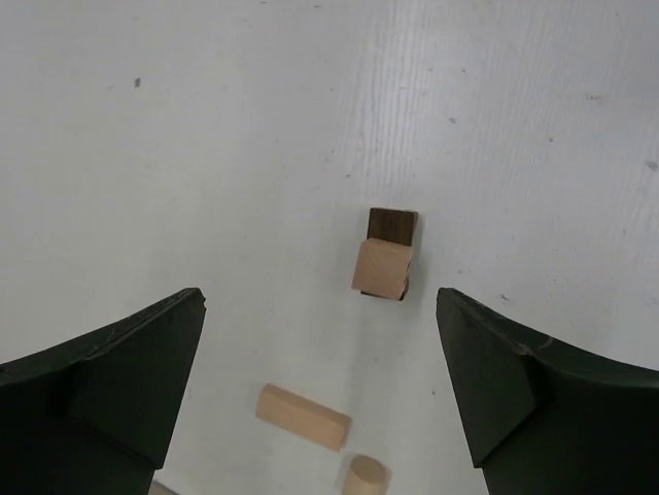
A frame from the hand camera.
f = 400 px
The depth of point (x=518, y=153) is 262 millimetres.
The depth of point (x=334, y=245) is 306 millimetres.
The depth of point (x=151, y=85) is 332 millimetres.
